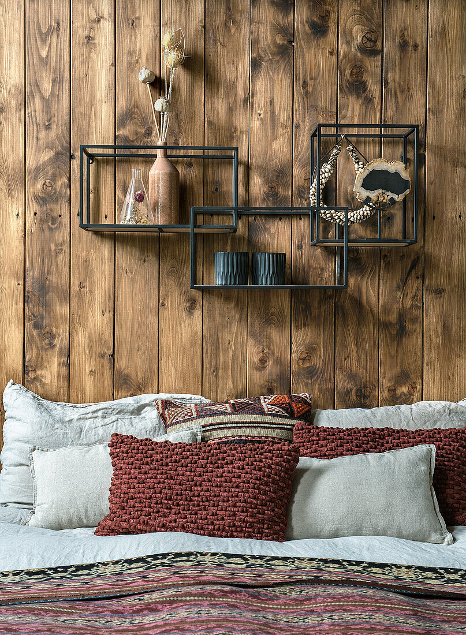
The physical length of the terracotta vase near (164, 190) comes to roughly 0.26 metres.
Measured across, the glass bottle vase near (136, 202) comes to 0.09 metres.
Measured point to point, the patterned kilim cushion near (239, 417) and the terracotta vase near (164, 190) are 0.77 metres apart.
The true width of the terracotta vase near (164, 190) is 0.10 metres.
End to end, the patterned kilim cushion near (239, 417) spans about 0.45 metres.
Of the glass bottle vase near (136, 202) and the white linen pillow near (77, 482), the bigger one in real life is the white linen pillow.
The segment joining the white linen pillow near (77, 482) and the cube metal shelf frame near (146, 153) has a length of 1.08 metres.
